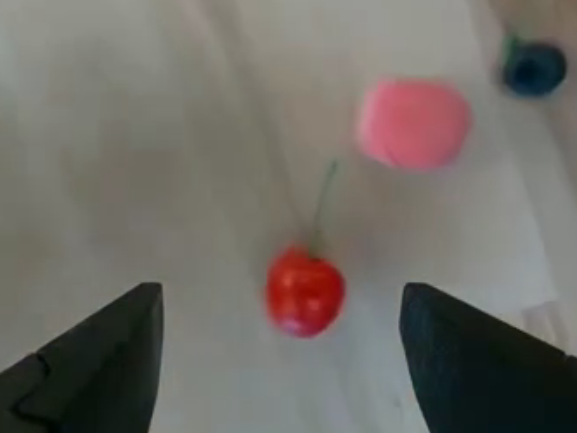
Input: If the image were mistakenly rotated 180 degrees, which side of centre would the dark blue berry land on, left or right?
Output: left
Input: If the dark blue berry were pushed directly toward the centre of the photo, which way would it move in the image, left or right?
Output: left
